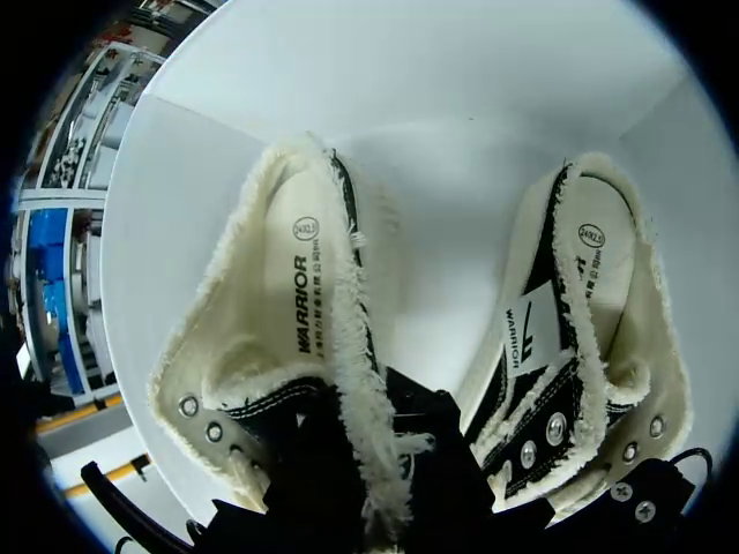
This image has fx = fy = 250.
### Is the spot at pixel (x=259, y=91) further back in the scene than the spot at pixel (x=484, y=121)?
no

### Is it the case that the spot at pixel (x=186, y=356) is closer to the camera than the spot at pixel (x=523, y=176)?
yes

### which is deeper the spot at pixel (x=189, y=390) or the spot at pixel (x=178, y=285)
spot at pixel (x=178, y=285)

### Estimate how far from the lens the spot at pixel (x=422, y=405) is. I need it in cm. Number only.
7.2

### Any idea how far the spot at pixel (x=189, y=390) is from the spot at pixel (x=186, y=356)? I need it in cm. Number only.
1.4

